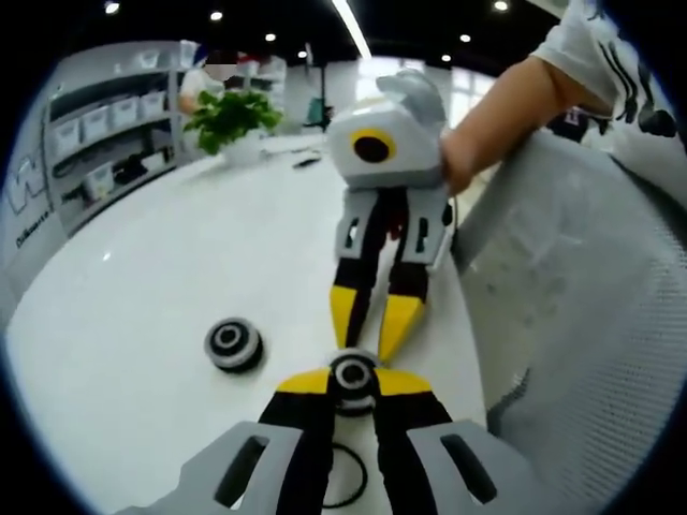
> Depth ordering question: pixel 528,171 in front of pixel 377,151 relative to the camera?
No.
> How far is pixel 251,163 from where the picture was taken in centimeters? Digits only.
71.5
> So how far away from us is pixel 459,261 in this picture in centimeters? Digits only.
27.4
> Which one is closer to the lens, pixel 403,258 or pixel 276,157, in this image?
pixel 403,258
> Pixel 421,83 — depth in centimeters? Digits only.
10.6
